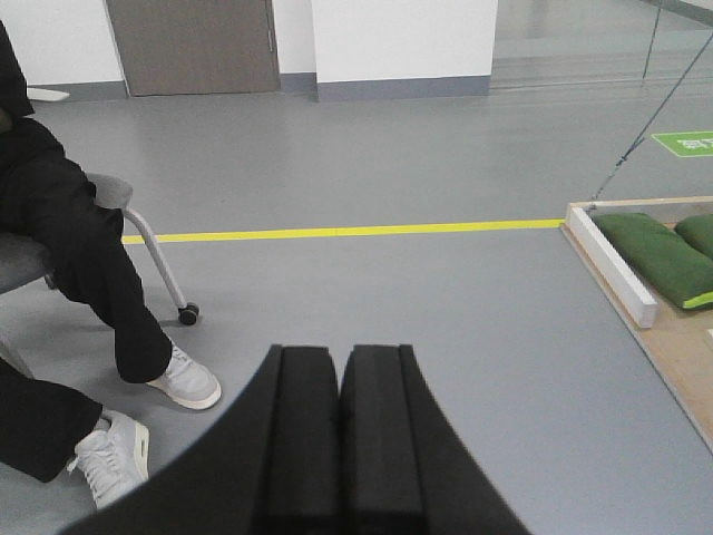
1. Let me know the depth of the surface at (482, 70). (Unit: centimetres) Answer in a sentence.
From the viewpoint of this photo, the surface at (482, 70) is 301.7 cm away.
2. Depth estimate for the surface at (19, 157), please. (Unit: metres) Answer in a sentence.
Along the camera's viewing axis, the surface at (19, 157) is 1.151 m out.
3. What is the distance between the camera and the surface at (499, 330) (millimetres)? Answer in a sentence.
The estimated depth of the surface at (499, 330) from the camera is 1443 mm.
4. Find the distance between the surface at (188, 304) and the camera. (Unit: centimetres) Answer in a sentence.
The surface at (188, 304) appears at a camera distance of 151.7 cm.
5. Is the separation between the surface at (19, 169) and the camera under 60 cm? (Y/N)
N
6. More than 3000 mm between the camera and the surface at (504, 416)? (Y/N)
N
